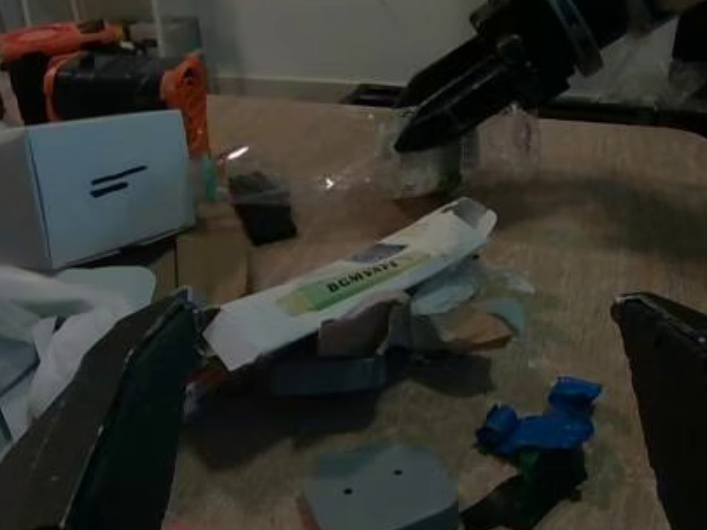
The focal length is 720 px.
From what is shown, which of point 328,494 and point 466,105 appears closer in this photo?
point 328,494

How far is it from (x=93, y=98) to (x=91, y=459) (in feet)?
1.320

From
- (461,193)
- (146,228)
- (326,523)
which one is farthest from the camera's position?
(461,193)

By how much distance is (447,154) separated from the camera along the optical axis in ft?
1.360

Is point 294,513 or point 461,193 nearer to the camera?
point 294,513

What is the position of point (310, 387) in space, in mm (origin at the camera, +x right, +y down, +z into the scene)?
(-17, 48, 285)

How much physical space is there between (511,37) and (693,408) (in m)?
0.317

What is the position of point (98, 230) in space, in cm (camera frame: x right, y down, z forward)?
(-12.4, -1.7, 34.7)

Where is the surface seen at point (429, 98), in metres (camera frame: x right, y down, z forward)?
(0.043, -0.094, 0.399)

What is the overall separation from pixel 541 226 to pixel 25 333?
275 mm

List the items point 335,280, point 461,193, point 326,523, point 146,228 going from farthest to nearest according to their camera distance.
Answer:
point 461,193
point 146,228
point 335,280
point 326,523

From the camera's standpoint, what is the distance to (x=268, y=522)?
0.250 meters

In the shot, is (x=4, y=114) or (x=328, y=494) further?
(x=4, y=114)

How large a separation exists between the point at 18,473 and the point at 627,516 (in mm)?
227

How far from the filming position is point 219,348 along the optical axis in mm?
264

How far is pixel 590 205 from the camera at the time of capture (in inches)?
16.97

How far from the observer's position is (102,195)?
34.6 centimetres

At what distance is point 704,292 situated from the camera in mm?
355

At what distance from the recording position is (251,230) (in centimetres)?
40.7

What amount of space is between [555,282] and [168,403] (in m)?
0.300

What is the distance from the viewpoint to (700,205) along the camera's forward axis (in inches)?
16.87

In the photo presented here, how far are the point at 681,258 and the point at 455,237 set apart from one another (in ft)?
0.451

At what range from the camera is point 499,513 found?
0.250 meters
